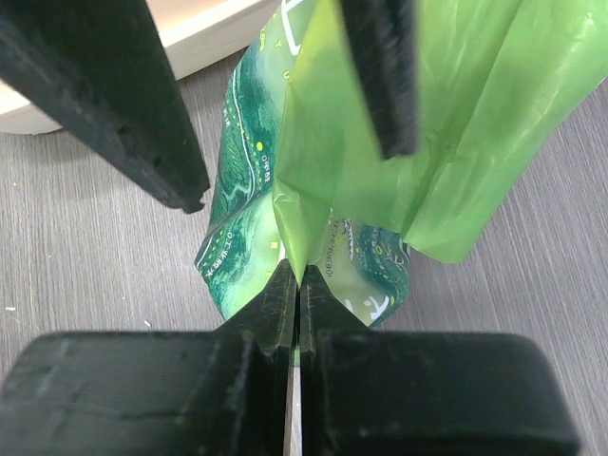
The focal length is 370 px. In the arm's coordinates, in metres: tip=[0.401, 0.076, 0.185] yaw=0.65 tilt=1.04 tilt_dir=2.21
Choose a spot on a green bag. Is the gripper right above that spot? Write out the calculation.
Green bag: pixel (307, 192)
Going straight down, the gripper lands at: (298, 281)
Offset right in the image ≈ 0.003 m
Offset up in the image ≈ 0.029 m
Image right, in the arm's axes = (cos(yaw), sin(yaw)) = (cos(0.65), sin(0.65)) = (0.796, 0.605)
Image up, in the arm's axes = (-sin(yaw), cos(yaw)) = (-0.605, 0.796)
Move = offset right × image right + offset up × image up = 0.003 × (0.796, 0.605) + 0.029 × (-0.605, 0.796) = (-0.015, 0.025) m
Goal = tip + move = (0.401, 0.076) + (-0.015, 0.025) = (0.386, 0.101) m
Distance to move = √((-0.015)² + 0.025²) = 0.029 m
Lined up (within 0.02 m)? 0.029 ≥ 0.02, so no
